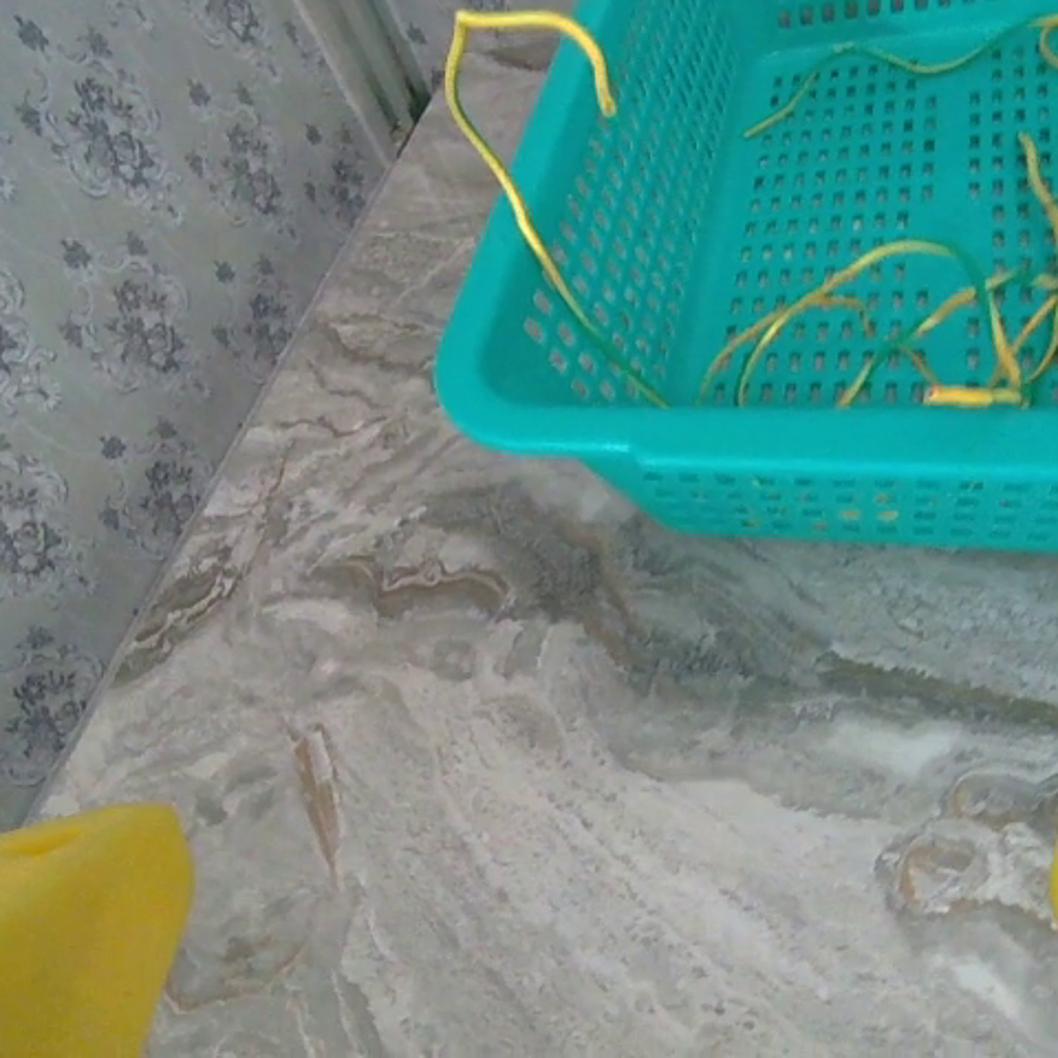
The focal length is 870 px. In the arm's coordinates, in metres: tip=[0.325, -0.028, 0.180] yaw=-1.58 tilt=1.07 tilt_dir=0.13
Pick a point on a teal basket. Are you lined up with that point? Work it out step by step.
Teal basket: pixel (882, 452)
Spot straight below the gripper: (773, 1012)
Gap right in the image ~ 0.043 m
Gap up in the image ~ 0.091 m
Image right, in the arm's axes = (cos(yaw), sin(yaw)) = (cos(-1.58), sin(-1.58)) = (-0.009, -1.000)
Image up, in the arm's axes = (-sin(yaw), cos(yaw)) = (1.000, -0.009)
Move = gap right * image right + gap up * image up = 0.043 * (-0.009, -1.000) + 0.091 * (1.000, -0.009) = (0.091, -0.044) m
New position = tip + move = (0.325, -0.028) + (0.091, -0.044) = (0.416, -0.072) m
Length of the move = sqrt(0.091**2 + (-0.044)**2) = 0.101 m
Lined up (within 0.02 m)? 0.101 >= 0.02, so no
